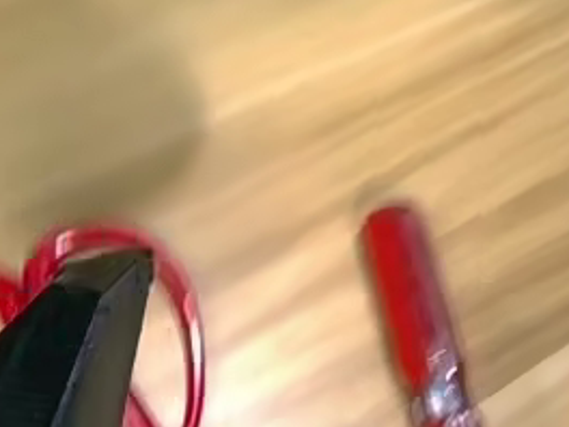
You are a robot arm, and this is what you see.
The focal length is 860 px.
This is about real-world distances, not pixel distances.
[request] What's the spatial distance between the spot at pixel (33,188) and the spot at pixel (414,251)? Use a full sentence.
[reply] The actual distance between the spot at pixel (33,188) and the spot at pixel (414,251) is close to 13.5 centimetres.
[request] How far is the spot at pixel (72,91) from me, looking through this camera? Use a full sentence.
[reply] From the viewpoint of this photo, the spot at pixel (72,91) is 32.2 centimetres away.
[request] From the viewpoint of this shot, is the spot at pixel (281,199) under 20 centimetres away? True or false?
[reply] False
